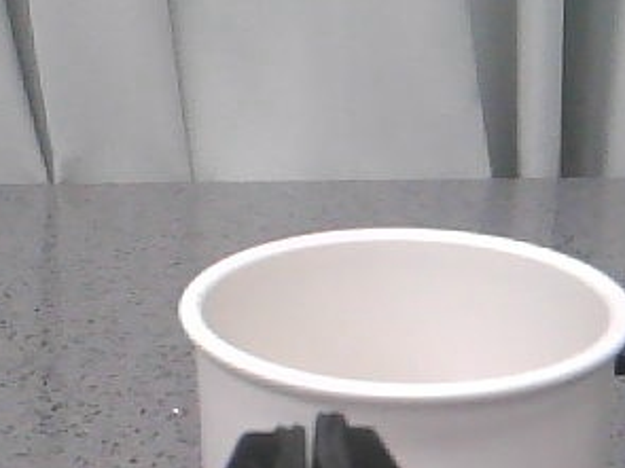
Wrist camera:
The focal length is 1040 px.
distance from the surface at column 238, row 37 to the surface at column 549, row 310: 432 mm.
farther one between the surface at column 318, row 282 and the surface at column 376, row 200: The surface at column 376, row 200.
more remote of the surface at column 238, row 37 and the surface at column 549, row 310: The surface at column 238, row 37.
the surface at column 590, row 115 distance to camera: 672 mm.
